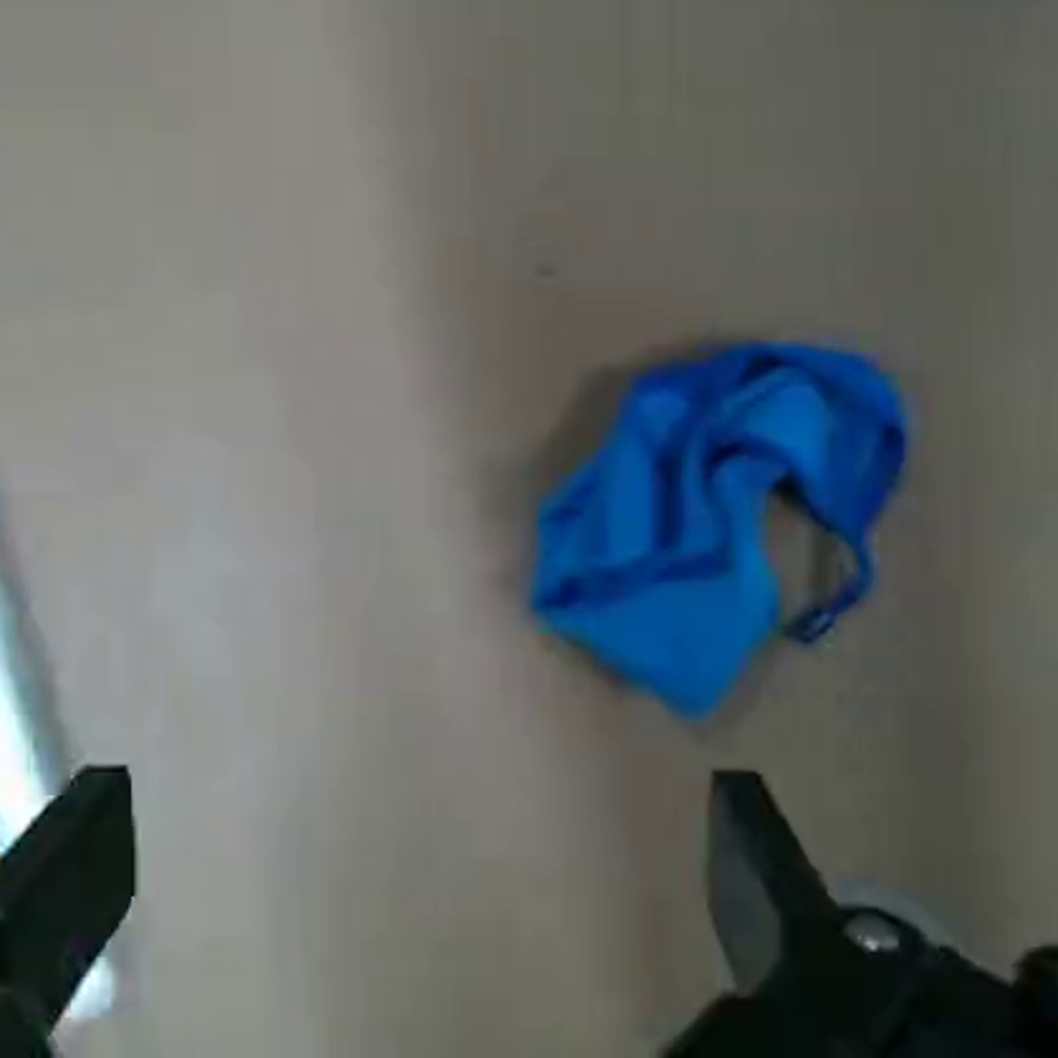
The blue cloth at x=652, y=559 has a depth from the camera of 371 millimetres.
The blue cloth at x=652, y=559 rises 43 millimetres from the work surface.
